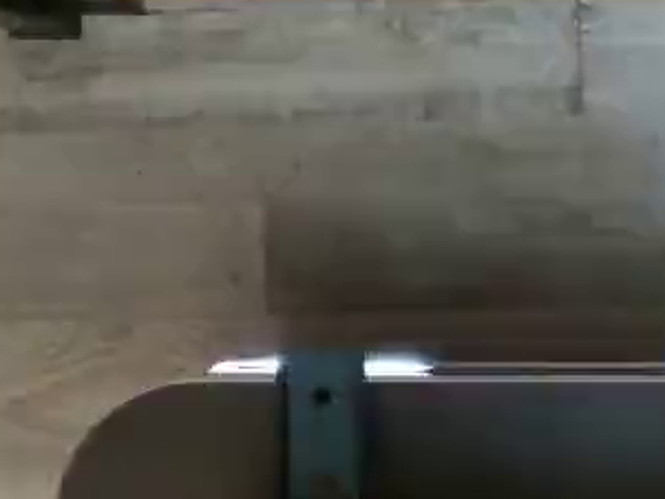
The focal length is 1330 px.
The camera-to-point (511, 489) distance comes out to 67.9 cm.
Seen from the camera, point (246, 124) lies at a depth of 103.8 cm.
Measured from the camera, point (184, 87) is 104.3 cm away.
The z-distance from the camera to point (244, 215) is 104.3 cm.
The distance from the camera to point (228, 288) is 104.8 cm.
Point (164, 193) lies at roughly 105.0 cm from the camera.
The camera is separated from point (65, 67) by 105.5 cm.
